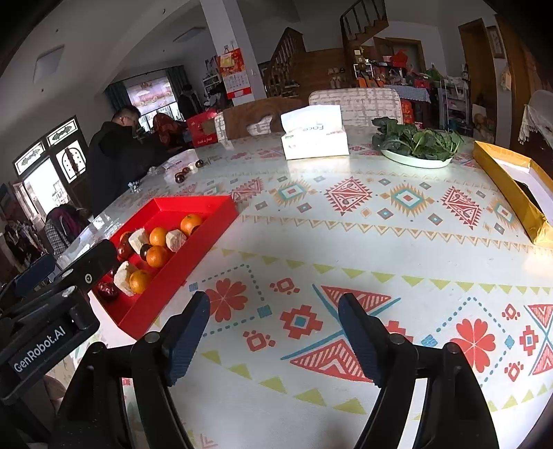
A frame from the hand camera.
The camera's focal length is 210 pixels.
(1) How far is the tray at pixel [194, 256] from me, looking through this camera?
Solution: approx. 10.0 in
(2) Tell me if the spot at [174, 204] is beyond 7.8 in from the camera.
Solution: yes
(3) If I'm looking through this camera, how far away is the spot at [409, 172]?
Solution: approx. 12.1 in
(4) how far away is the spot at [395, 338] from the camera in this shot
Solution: approx. 2.6 in
